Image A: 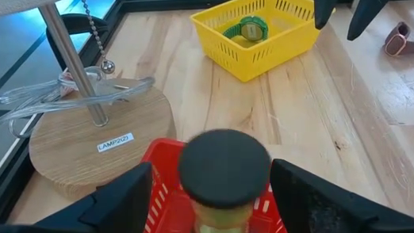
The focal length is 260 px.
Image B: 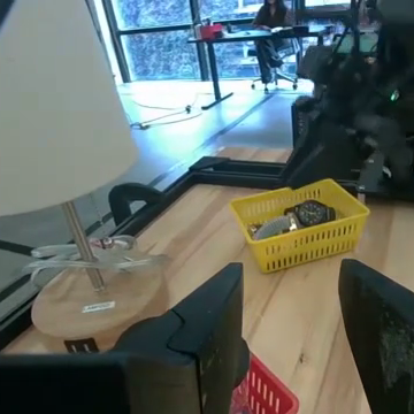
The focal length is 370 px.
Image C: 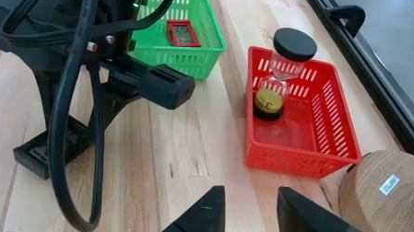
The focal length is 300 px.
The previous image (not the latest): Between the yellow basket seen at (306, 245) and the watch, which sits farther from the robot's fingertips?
The watch.
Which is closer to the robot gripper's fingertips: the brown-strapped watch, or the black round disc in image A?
The black round disc.
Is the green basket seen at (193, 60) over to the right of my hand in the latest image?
No.
